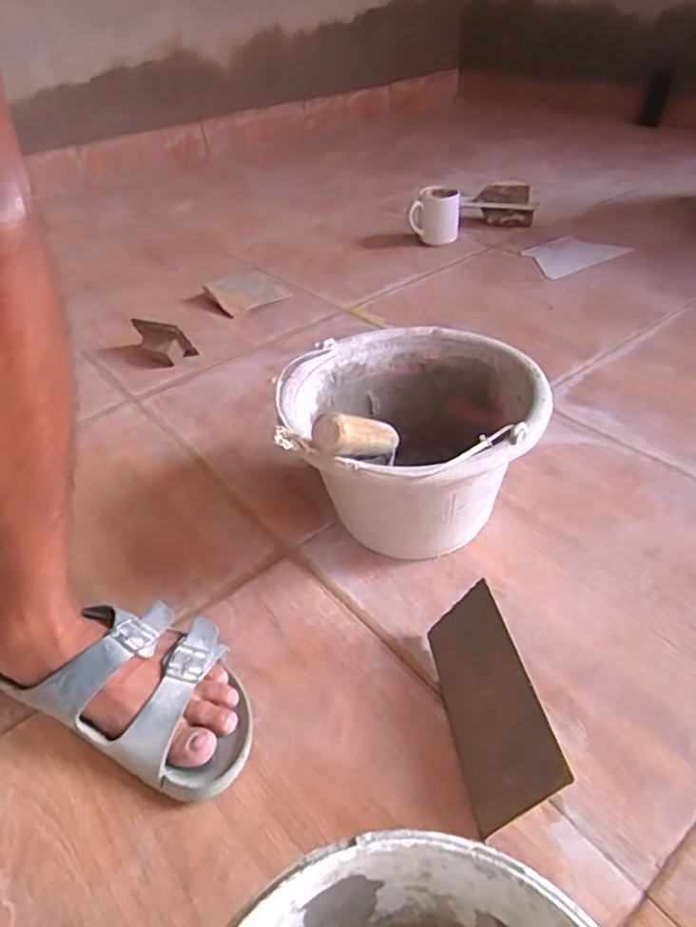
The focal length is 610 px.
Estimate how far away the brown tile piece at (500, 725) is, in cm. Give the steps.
Endpoints: (442, 616), (529, 811)
True size ≈ 16.2 cm
Size in pixels = sqrt((529 - 442)^2 + (811 - 616)^2) = 214 px
Depth = focal length * true size / size in pixels = 610 * 16.2 / 214 = 46.2 cm
